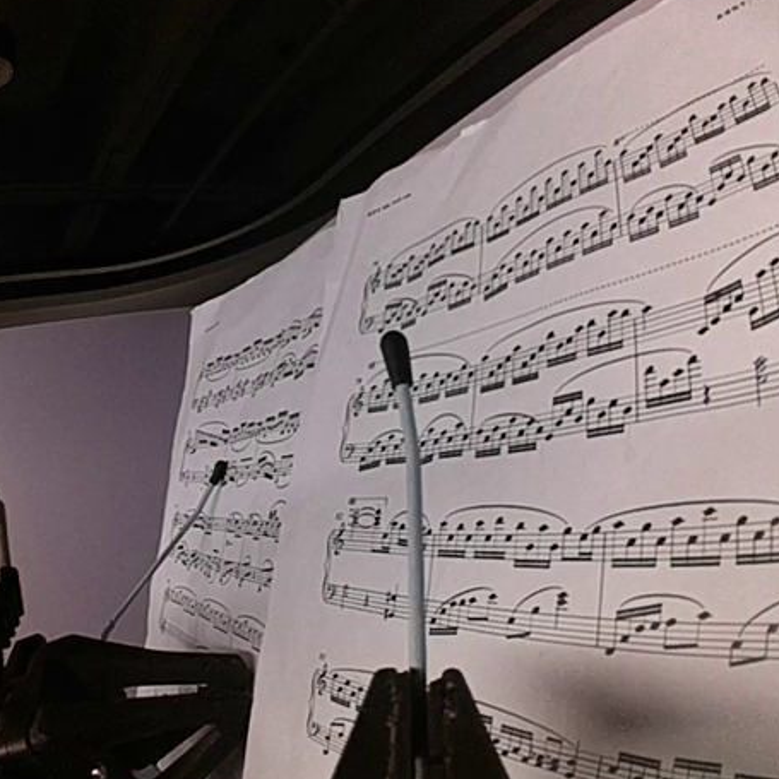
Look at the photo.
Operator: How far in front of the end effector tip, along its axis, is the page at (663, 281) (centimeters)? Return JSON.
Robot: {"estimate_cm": 5.1}
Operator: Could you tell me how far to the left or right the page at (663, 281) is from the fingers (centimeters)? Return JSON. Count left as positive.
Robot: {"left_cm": -5.2}
